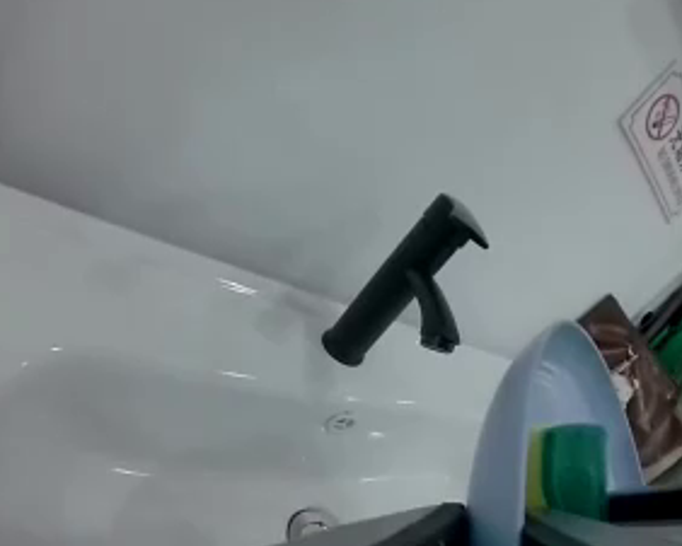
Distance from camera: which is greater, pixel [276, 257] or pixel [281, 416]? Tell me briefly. Between pixel [276, 257] and pixel [281, 416], the greater distance from the camera belongs to pixel [276, 257].
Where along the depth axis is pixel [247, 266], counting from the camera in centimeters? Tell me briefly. Pixel [247, 266] lies at roughly 39.9cm from the camera.
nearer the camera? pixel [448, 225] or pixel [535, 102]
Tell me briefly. Of pixel [535, 102] and pixel [448, 225], the one nearer the lens is pixel [448, 225].
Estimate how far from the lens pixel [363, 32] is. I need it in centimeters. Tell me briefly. The distance between the lens and pixel [363, 32] is 28.7cm.
